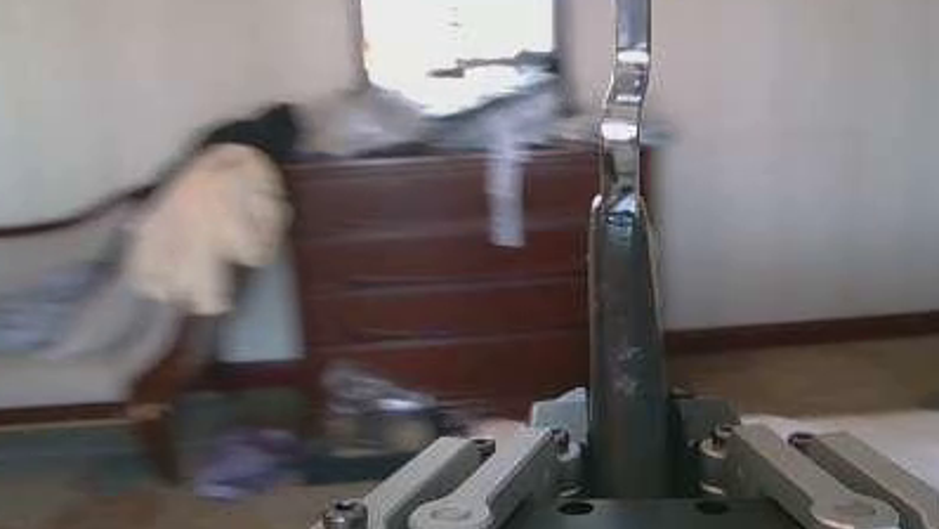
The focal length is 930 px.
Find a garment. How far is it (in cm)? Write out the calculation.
Pixel: (218, 218)
Edges: (153, 296), (271, 160)
Apparent size = sqrt((271 - 153)^2 + (296 - 160)^2) = 180 px
Actual size: about 49.1 cm
Depth = focal length * actual size / apparent size = 930 * 49.1 / 180 = 253.7 cm
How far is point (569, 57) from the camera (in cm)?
331.8
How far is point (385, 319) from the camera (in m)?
2.934
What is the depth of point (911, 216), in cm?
359.4
